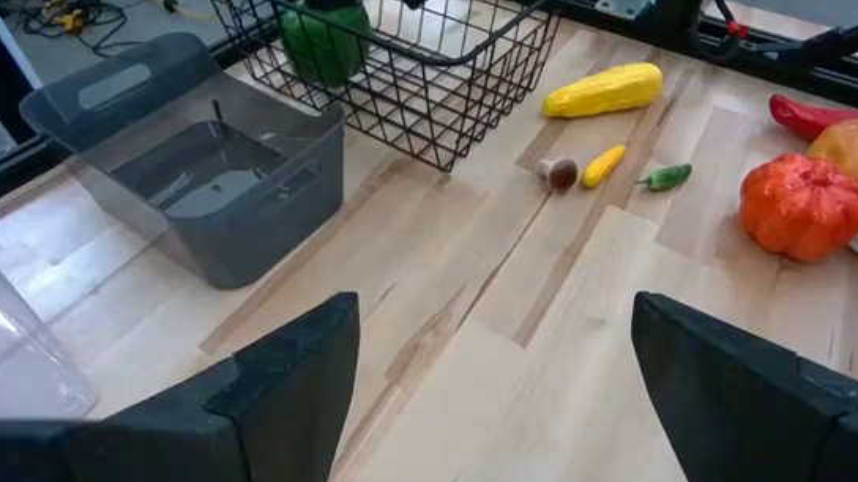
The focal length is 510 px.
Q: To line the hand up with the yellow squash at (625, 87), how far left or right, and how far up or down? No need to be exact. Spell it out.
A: Right fifteen centimetres, then up one centimetre.
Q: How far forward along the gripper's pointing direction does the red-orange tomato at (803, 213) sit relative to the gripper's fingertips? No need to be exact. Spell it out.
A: Twenty-four centimetres.
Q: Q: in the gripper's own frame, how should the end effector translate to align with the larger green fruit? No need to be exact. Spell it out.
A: Left twelve centimetres, then up four centimetres.
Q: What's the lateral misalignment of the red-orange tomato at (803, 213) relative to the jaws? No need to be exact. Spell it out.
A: Right twenty-three centimetres.
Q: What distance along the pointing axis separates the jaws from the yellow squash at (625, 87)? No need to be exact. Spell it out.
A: Forty centimetres.
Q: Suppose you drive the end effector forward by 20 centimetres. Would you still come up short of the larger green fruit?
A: Yes.
